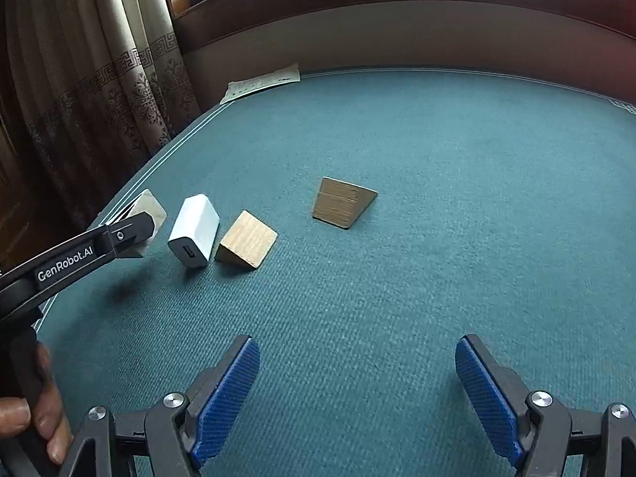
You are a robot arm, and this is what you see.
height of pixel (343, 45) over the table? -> 0.036 m
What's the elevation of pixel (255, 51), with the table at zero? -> 0.058 m
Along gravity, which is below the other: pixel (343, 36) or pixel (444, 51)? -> pixel (444, 51)
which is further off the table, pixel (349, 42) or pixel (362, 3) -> pixel (362, 3)
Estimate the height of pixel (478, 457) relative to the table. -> 0.000 m
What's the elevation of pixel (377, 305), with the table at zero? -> 0.000 m
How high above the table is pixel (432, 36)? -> 0.046 m
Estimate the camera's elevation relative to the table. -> 0.128 m
